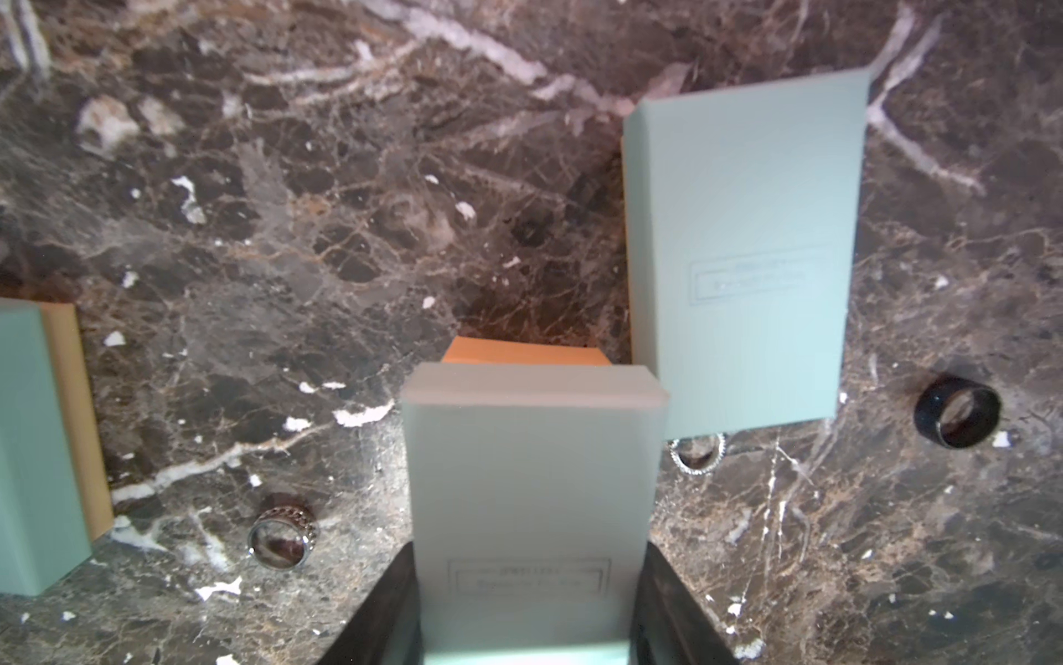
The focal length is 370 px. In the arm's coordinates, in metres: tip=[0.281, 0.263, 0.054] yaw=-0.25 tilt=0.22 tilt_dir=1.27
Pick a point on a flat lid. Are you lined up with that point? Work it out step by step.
Flat lid: at (741, 247)
Where the gripper would land: (528, 554)
Error right in the image ≈ 0.050 m
Error up in the image ≈ 0.072 m
Image right, in the arm's axes = (cos(yaw), sin(yaw)) = (cos(-0.25), sin(-0.25)) = (0.969, -0.247)
Image up, in the arm's axes = (-sin(yaw), cos(yaw)) = (0.247, 0.969)
Move = error right * image right + error up * image up = 0.050 * (0.969, -0.247) + 0.072 * (0.247, 0.969) = (0.066, 0.057) m
New position = tip + move = (0.281, 0.263) + (0.066, 0.057) = (0.347, 0.320) m
Length of the move = sqrt(0.066^2 + 0.057^2) = 0.087 m
Lined up (within 0.02 m)? 0.087 >= 0.02, so no
